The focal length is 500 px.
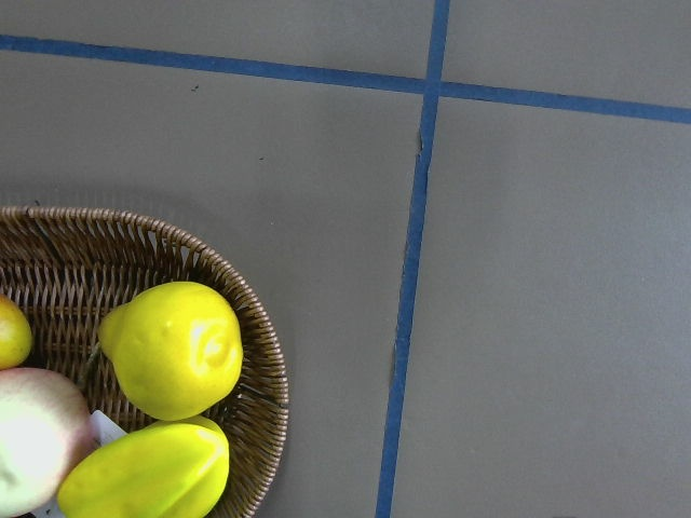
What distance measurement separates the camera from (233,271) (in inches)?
11.59

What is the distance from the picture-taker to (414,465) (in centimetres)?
34.5

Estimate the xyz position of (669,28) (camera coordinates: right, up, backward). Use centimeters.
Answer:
(21.9, 15.6, -33.7)

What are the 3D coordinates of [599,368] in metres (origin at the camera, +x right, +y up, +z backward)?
(0.174, -0.077, -0.343)

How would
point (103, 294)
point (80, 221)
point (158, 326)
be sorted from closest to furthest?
1. point (158, 326)
2. point (80, 221)
3. point (103, 294)

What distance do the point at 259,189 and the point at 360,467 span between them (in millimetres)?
203

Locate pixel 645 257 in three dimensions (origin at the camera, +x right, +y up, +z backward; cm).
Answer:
(20.4, 0.0, -34.1)

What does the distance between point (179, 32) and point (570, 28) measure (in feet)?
0.867

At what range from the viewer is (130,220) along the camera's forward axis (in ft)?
0.962

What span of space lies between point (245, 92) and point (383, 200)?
0.119 m

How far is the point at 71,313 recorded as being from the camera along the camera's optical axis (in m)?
0.329

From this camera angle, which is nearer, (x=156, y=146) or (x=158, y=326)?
(x=158, y=326)

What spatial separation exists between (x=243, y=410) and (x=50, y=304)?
146 millimetres

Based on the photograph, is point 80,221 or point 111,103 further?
point 111,103

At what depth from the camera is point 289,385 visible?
1.124ft

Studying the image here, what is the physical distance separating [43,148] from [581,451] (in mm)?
423

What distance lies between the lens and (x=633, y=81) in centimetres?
33.8

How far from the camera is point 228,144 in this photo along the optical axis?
339mm

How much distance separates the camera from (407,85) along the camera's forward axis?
33.8 centimetres

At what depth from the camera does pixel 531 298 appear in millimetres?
342

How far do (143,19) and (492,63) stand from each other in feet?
0.781

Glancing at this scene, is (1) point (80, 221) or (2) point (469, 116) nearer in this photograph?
(1) point (80, 221)

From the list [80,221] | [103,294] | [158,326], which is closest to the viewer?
[158,326]
